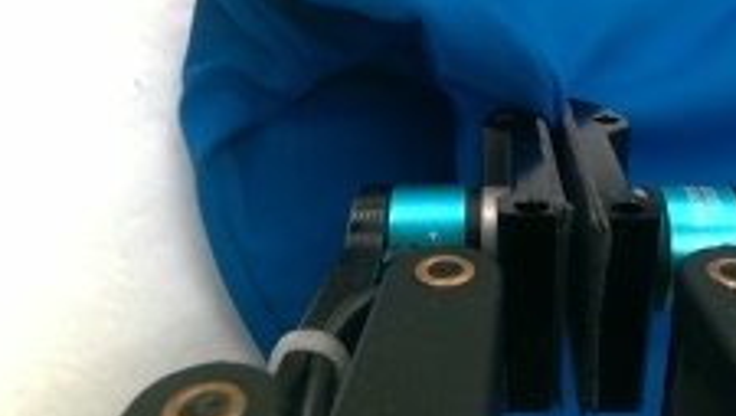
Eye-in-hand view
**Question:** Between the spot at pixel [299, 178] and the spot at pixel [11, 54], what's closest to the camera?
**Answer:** the spot at pixel [299, 178]

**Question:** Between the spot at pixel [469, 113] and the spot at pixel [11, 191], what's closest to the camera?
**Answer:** the spot at pixel [469, 113]

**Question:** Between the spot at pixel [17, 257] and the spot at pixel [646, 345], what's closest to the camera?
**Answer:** the spot at pixel [646, 345]

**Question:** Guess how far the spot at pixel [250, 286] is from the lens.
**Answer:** 12.1 cm

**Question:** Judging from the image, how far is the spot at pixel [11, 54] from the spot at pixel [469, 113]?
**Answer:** 9.7 cm

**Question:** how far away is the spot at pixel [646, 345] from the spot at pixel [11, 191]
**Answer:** 11.3 cm

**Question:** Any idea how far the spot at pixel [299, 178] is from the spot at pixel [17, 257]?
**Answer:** 4.9 cm

